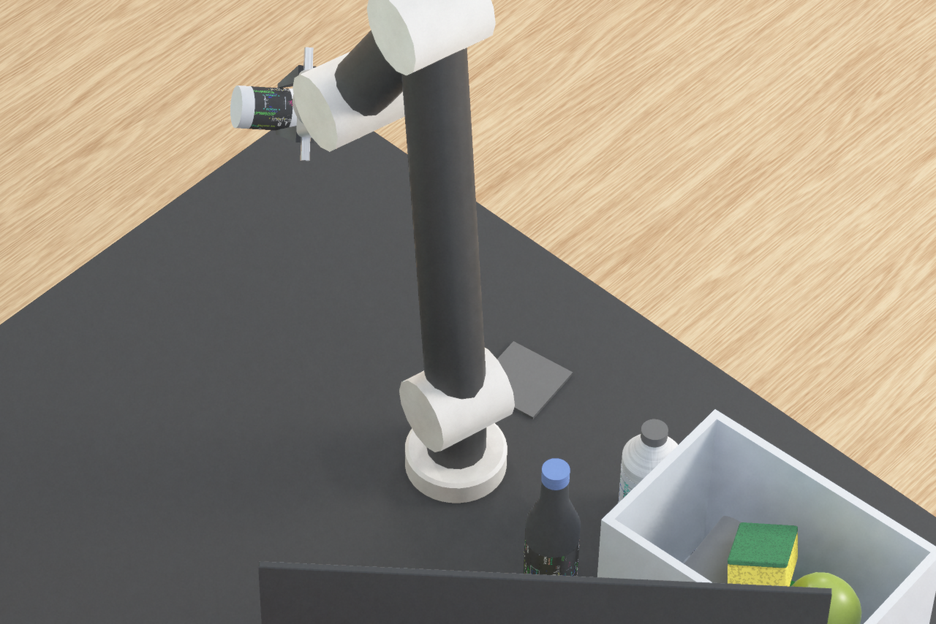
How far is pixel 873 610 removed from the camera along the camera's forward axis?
3.57m

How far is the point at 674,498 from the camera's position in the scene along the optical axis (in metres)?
3.57

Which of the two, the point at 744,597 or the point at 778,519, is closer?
the point at 744,597

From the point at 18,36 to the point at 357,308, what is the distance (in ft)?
4.66

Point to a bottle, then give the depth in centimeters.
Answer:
(262,108), 374.9 centimeters

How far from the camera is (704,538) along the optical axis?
3706 mm

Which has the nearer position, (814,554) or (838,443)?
(814,554)

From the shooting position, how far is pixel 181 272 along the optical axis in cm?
397.8

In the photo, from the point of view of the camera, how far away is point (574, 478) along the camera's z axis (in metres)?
3.77

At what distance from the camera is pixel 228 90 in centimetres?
509.1

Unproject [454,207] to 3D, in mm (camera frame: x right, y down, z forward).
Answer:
(-14, -110, 3454)

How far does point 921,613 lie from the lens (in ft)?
11.44

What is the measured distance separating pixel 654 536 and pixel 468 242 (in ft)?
1.27

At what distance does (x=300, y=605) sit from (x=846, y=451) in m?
1.59

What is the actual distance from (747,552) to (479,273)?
42.3cm

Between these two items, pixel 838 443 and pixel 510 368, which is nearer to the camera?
pixel 510 368

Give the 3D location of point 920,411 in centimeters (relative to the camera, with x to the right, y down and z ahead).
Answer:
(64.6, 14.3, 467.7)

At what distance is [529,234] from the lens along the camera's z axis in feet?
16.06
